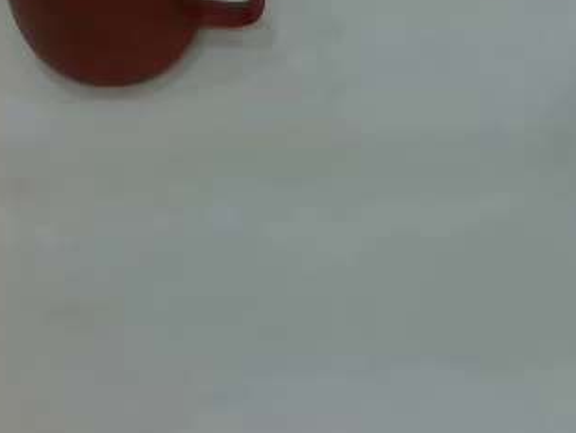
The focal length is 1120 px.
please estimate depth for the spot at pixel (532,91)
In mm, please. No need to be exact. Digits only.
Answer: 515
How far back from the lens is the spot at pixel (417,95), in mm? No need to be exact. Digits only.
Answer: 516
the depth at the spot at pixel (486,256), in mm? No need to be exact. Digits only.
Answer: 475
